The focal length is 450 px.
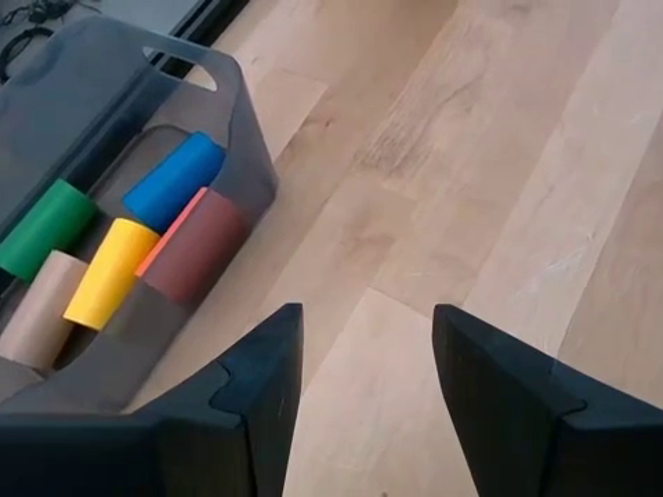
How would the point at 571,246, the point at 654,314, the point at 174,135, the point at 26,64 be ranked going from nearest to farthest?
1. the point at 654,314
2. the point at 571,246
3. the point at 26,64
4. the point at 174,135

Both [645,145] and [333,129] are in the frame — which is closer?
[645,145]

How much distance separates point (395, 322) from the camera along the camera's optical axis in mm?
225

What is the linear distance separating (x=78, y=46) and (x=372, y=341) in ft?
0.784

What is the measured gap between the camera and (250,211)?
0.843 feet

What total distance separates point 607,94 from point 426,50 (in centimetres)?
11.3

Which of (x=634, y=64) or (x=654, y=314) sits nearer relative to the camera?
(x=654, y=314)

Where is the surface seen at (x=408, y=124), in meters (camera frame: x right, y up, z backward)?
(0.047, 0.076, -0.276)

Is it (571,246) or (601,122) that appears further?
(601,122)

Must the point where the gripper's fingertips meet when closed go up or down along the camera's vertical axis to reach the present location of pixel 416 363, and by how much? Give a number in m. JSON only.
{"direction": "down", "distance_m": 0.035}

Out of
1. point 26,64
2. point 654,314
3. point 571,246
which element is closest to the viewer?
point 654,314

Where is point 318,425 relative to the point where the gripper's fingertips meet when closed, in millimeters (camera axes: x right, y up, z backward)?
(-15, -64, -102)

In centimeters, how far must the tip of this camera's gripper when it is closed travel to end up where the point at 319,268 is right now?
13.8

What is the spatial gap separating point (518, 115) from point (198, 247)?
197 millimetres

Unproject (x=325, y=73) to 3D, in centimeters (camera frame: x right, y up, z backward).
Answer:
(-0.5, 12.0, -30.9)

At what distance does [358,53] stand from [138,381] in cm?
25.1

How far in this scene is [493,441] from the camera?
0.247 feet

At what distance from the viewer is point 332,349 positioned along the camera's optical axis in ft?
0.740

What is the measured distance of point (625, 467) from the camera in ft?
0.154

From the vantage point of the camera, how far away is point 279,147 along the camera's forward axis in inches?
11.39

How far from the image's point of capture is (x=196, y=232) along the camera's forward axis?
0.225 metres

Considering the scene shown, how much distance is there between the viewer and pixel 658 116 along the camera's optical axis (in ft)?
0.800

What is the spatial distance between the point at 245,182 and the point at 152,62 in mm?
154

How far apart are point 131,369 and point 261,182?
120 mm

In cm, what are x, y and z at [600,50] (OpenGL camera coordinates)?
(16.2, 11.9, -27.1)

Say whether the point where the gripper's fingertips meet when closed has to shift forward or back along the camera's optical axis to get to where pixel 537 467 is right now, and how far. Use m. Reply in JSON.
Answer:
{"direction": "back", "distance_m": 0.047}

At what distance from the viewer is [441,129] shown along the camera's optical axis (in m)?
0.270
